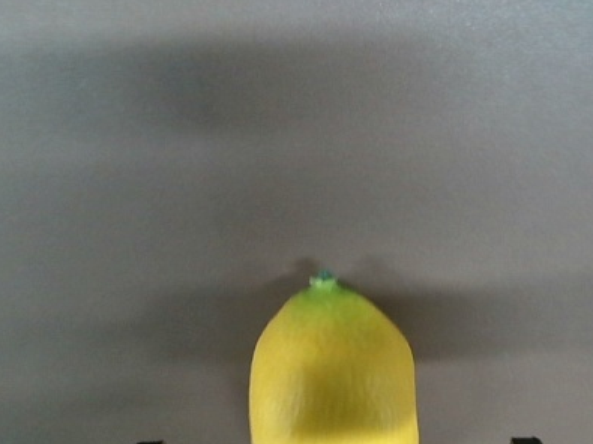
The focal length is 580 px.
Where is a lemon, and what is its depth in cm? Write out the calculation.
Location: (334, 425)
Opposite edges: (249, 399), (415, 399)
Size in the image = 415 − 249 = 166 px
Physical size ≈ 5.3 cm
Depth = focal length × physical size ÷ size in the image = 580 × 5.3 ÷ 166 = 18.5 cm
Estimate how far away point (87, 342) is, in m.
0.221
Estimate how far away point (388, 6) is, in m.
0.181
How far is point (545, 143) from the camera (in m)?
0.193
